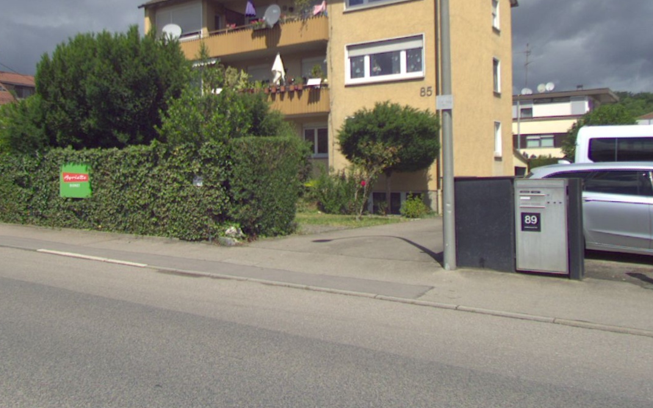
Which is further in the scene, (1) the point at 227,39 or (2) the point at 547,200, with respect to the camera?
(1) the point at 227,39

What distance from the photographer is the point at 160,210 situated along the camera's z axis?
1225 cm

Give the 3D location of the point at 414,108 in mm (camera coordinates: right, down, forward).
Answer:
(2854, -3060, 20523)

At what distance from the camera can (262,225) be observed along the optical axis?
12.5 m

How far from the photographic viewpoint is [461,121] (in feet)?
75.4

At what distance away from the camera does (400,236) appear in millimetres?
13137

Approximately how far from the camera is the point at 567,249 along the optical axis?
28.5 ft

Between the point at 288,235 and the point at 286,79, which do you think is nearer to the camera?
the point at 288,235

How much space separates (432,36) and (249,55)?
843 cm

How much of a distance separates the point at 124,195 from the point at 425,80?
12.6 metres

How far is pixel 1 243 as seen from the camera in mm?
11938

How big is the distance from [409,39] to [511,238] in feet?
47.9

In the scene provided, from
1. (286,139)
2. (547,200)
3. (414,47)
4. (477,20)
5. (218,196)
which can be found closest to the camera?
(547,200)

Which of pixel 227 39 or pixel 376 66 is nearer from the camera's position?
pixel 376 66

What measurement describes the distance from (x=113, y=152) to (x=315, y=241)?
4.88 metres

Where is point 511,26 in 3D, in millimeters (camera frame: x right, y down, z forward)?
(8601, -8191, 29715)

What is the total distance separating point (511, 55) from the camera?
29665 mm

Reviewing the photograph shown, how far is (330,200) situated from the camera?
21.2m

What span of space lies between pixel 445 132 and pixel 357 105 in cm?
350

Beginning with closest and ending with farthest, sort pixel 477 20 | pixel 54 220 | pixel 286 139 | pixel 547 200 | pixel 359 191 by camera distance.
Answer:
pixel 547 200
pixel 286 139
pixel 54 220
pixel 359 191
pixel 477 20

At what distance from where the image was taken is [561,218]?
8679 mm

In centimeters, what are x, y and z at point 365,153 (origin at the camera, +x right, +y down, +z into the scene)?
(120, -159, 1987)

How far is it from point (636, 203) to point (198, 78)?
793 cm
